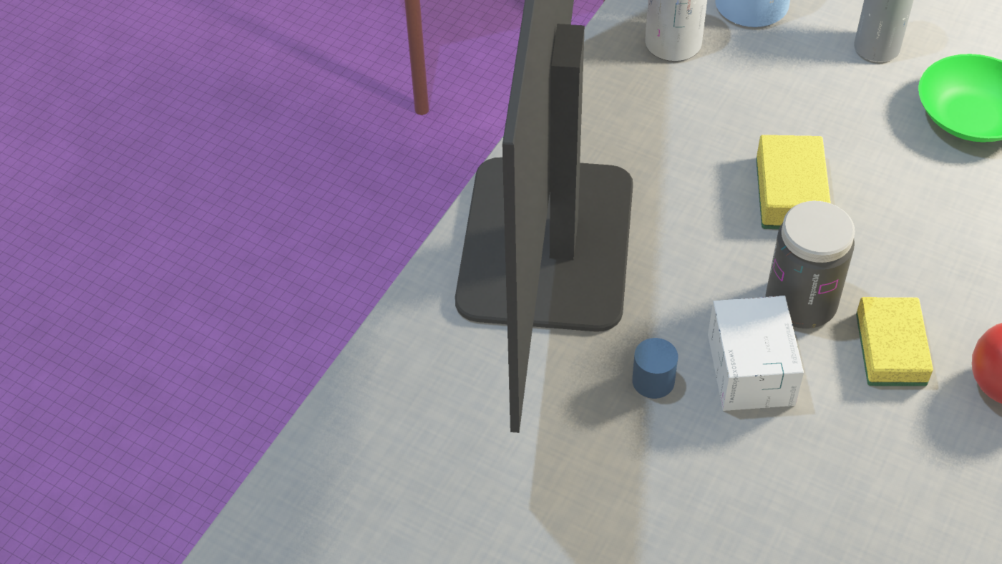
**Question:** So how far away from us is the monitor seen at (576, 222) in this picture? Tell me briefly.
**Answer:** 1.49 m or so.

**Question:** Would the cylinder seen at (655, 368) be more than 3 m from the camera in this shot?
**Answer:** No

**Question:** Estimate depth: the sponge seen at (789, 174). Tell me briefly.
**Answer:** 1.52 m, roughly.

**Question:** Need the camera-distance difference: point (874, 168) minus the jar seen at (811, 262). Tell me briefly.
**Answer:** It's 0.21 m deeper.

**Question:** How far is the monitor seen at (576, 222) away from the cylinder seen at (655, 368)? Tell me briefly.
**Answer:** My estimate is 0.20 m.

